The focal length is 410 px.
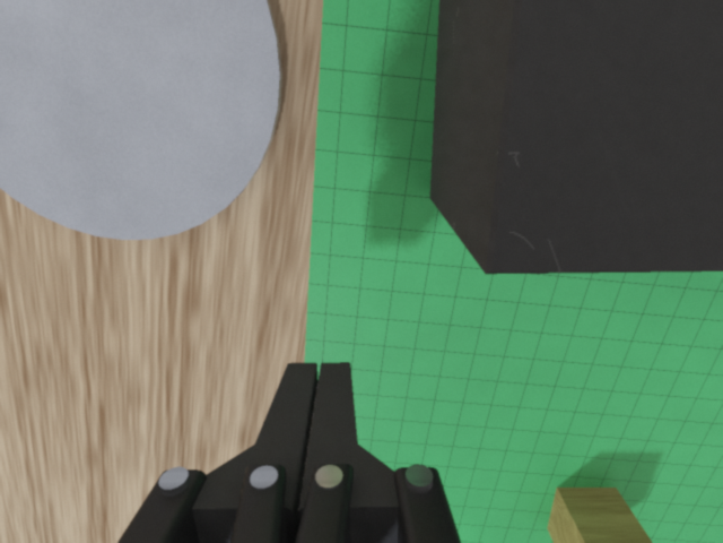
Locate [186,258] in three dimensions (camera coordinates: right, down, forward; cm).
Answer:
(-5.9, -0.4, 13.8)

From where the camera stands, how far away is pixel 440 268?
0.139 m

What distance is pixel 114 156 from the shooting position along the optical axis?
12.2 cm

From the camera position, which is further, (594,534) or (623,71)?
(594,534)

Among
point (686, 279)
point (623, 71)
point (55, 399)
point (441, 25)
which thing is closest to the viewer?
point (623, 71)

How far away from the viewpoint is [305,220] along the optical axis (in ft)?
0.436

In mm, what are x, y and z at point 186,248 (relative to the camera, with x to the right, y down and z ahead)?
(-59, -8, 137)

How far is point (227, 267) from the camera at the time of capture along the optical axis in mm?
139

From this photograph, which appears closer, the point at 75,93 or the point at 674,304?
the point at 75,93

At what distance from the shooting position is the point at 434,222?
0.133 m

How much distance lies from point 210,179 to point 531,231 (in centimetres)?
9.6

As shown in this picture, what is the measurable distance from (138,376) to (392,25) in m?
0.150

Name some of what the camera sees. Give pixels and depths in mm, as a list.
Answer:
- cube (593, 517): 163 mm
- coaster (134, 110): 117 mm

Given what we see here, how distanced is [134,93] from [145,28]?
0.056 feet

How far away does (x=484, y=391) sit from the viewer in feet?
0.517

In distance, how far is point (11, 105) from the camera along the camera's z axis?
117mm

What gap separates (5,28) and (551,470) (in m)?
0.240

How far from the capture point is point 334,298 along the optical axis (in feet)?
0.469
